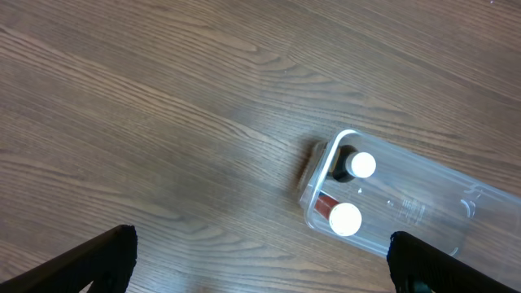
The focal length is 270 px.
Question: How close are the fingertips to the white cap at pixel 344,216, distance-wise, in meters? No need to be exact. Number only.
Answer: 0.20

